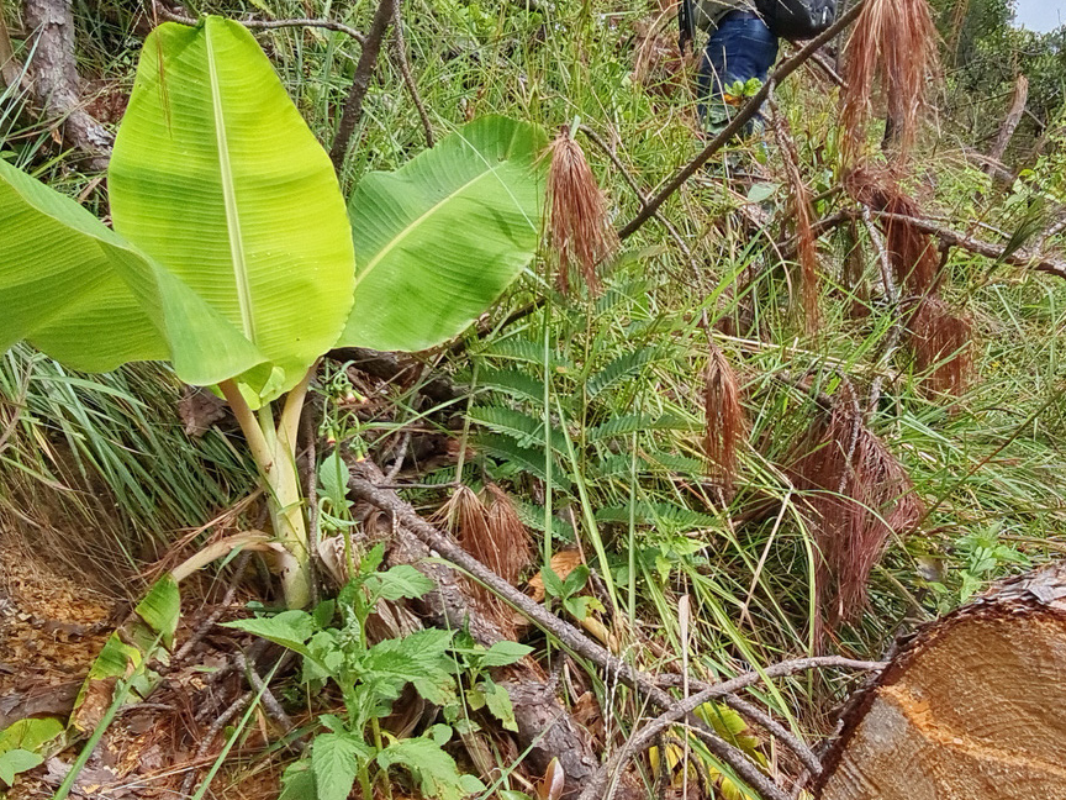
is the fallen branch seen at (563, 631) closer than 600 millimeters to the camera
no
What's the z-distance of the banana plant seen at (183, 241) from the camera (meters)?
Around 1.193 meters.
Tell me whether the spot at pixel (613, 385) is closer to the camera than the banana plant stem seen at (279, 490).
no
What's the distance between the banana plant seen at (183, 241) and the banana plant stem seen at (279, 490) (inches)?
Close to 10.4 inches.
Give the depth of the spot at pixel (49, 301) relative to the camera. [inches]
I'd say 42.4 inches.
